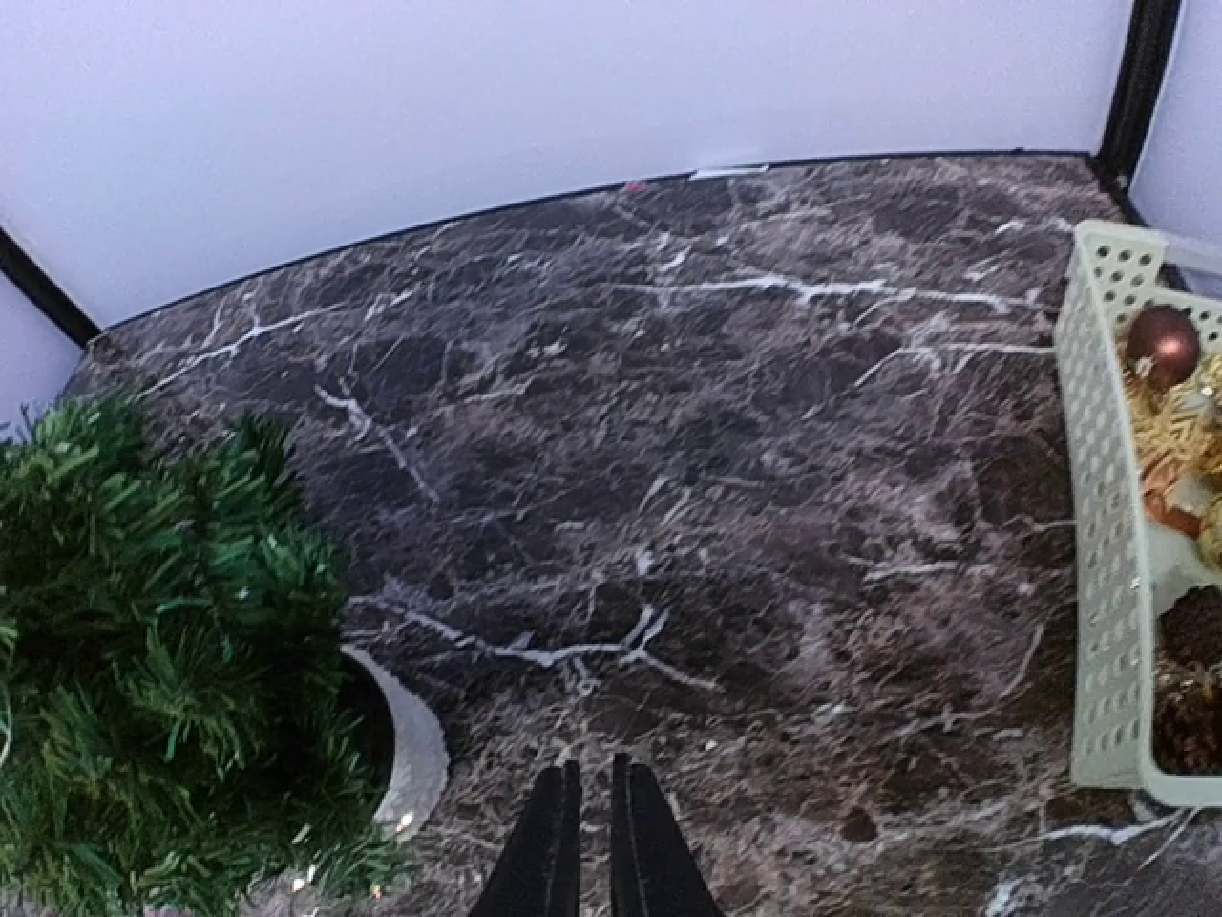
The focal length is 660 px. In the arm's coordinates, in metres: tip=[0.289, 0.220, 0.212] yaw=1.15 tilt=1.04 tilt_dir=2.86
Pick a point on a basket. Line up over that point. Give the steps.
Basket: pixel (1138, 564)
Where the gripper would land: (701, 821)
Offset right in the picture ≈ 0.185 m
Offset up in the picture ≈ 0.062 m
Picture right, in the arm's axes = (cos(yaw), sin(yaw)) = (cos(1.15), sin(1.15)) = (0.408, 0.913)
Picture up, in the arm's axes = (-sin(yaw), cos(yaw)) = (-0.913, 0.408)
Move = offset right × picture right + offset up × picture up = 0.185 × (0.408, 0.913) + 0.062 × (-0.913, 0.408) = (0.019, 0.194) m
Target = tip + move = (0.289, 0.220) + (0.019, 0.194) = (0.308, 0.414) m
Distance to move = √(0.019² + 0.194²) = 0.195 m
Lined up already (within 0.02 m)? 0.195 ≥ 0.02, so no
